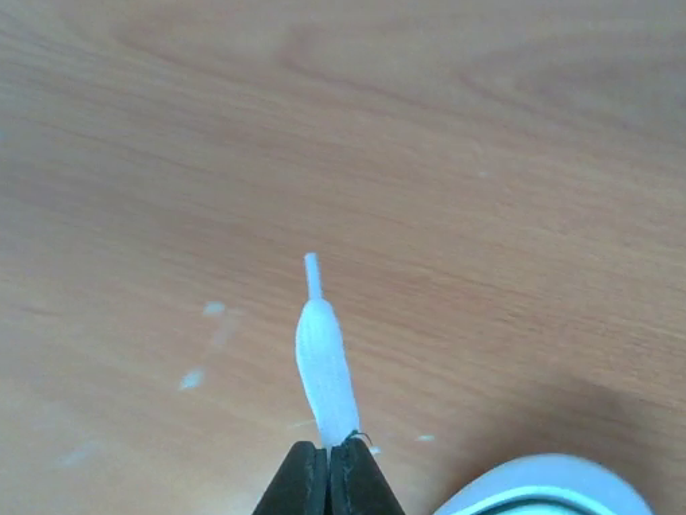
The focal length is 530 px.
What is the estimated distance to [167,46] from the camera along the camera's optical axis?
0.972 feet

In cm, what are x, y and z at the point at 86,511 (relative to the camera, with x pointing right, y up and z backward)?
(-14.1, -14.0, -27.7)

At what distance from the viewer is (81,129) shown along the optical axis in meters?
0.31

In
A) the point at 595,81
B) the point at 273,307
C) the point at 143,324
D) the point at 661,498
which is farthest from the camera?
the point at 143,324

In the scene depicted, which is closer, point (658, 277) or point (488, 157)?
point (658, 277)

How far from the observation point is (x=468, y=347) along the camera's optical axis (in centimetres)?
23.1

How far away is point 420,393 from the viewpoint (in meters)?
0.23

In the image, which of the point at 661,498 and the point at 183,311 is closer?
the point at 661,498

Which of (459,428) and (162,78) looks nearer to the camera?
(459,428)

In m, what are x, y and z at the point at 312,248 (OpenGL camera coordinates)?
(-0.015, 0.004, -0.257)

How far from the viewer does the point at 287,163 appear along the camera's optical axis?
26.6 cm

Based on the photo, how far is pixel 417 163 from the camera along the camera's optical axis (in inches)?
9.73

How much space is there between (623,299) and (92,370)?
0.27m

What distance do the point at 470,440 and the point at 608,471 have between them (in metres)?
0.06

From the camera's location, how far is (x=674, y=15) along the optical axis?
223mm

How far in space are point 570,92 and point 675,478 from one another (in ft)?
0.53

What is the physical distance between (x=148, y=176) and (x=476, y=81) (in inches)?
7.01

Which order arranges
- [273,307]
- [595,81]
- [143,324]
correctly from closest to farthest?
[595,81] < [273,307] < [143,324]

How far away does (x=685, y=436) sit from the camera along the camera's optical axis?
0.670 feet

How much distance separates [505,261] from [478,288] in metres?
0.02

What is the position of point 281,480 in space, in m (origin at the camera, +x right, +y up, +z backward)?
(-0.008, -0.031, -0.071)

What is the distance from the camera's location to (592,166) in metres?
0.23

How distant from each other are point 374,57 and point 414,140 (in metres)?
0.05
